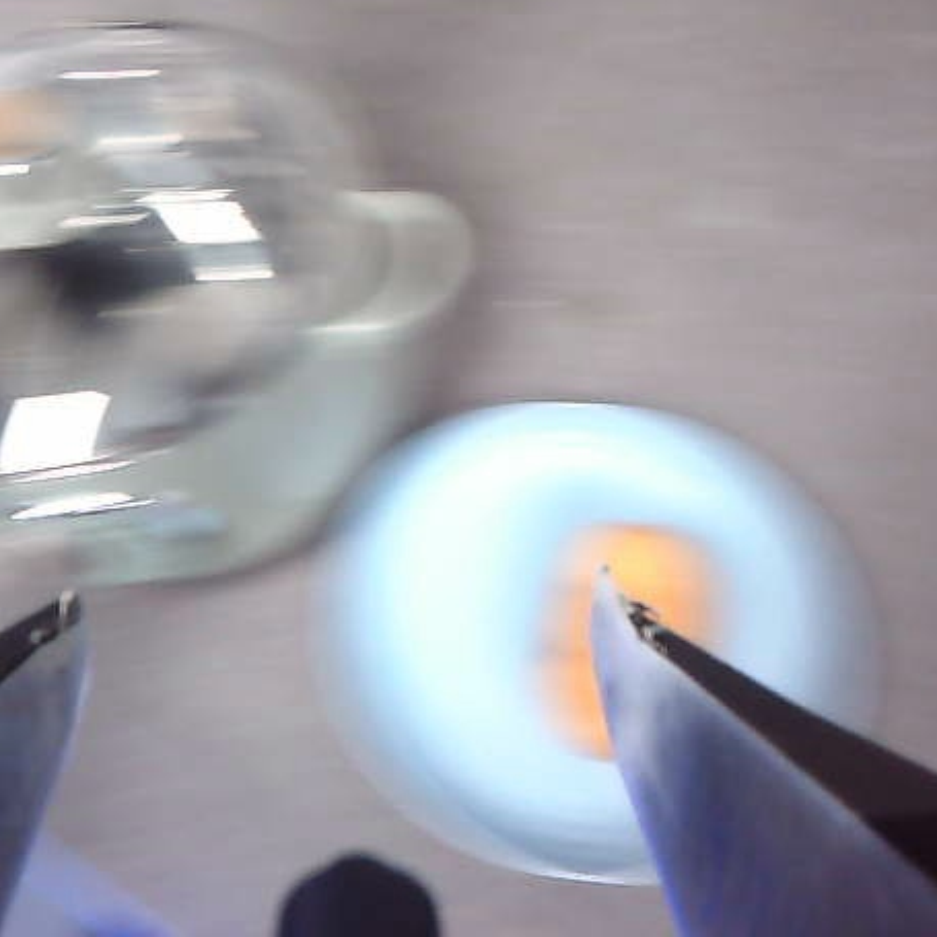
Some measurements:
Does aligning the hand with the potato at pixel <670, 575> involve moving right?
yes

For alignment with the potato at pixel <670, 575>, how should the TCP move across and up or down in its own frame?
It's 12.3 centimeters right and 10.1 centimeters down.

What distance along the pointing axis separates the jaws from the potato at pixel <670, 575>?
19.1 centimeters from the fingertips.

